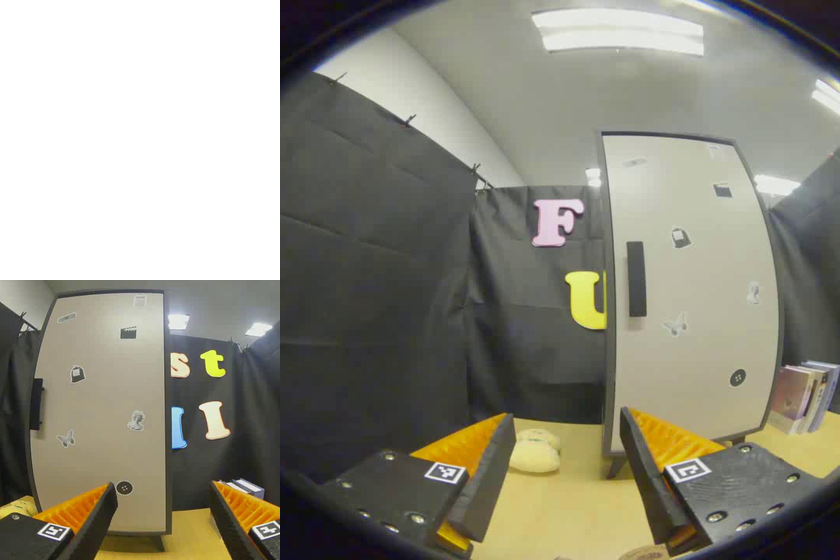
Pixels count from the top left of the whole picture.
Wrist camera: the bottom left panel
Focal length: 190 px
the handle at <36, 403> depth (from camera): 17 in
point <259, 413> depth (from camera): 35 in
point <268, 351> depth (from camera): 30 in
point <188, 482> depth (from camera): 46 in
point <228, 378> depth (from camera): 49 in
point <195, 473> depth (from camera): 46 in
